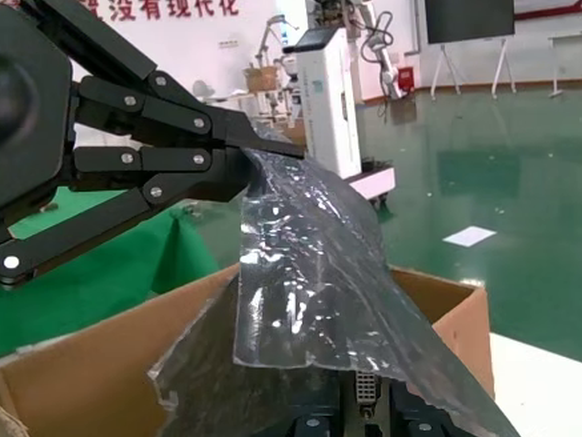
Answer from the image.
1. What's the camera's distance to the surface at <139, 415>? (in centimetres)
48.9 cm or so.
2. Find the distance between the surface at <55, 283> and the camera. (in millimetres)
It's 1218 mm away.
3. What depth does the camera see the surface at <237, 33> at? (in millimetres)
About 5931 mm from the camera.
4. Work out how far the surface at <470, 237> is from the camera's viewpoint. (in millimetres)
Depth: 2710 mm.
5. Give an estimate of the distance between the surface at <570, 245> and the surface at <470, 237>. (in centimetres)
It comes to 49.3 cm.
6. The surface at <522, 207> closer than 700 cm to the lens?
yes
